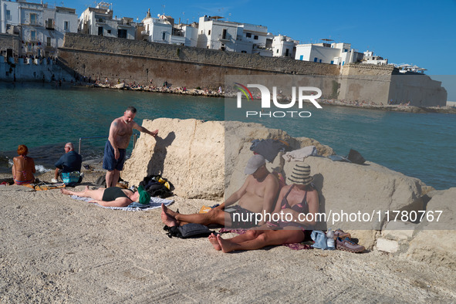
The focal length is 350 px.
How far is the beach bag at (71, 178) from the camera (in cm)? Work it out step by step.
Edges: (60, 177), (80, 177)
True size ≈ 35.2 cm
Apparent size = 80 − 60 = 20 px
Depth = focal length × true size ÷ apparent size = 350 × 35.2 ÷ 20 = 616.0 cm
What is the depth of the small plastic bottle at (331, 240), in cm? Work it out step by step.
Edges: (329, 229), (331, 249)
True size ≈ 22.3 cm
Apparent size = √((331 − 329)² + (249 − 229)²) = 20 px
Depth = focal length × true size ÷ apparent size = 350 × 22.3 ÷ 20 = 390.2 cm
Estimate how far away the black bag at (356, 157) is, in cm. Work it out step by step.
Edges: (348, 153), (365, 161)
True size ≈ 26.9 cm
Apparent size = √((365 − 348)² + (161 − 153)²) = 19 px
Depth = focal length × true size ÷ apparent size = 350 × 26.9 ÷ 19 = 495.5 cm
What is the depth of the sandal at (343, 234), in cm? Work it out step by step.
Edges: (333, 233), (350, 235)
True size ≈ 18.8 cm
Apparent size = √((350 − 333)² + (235 − 233)²) = 17 px
Depth = focal length × true size ÷ apparent size = 350 × 18.8 ÷ 17 = 387.1 cm
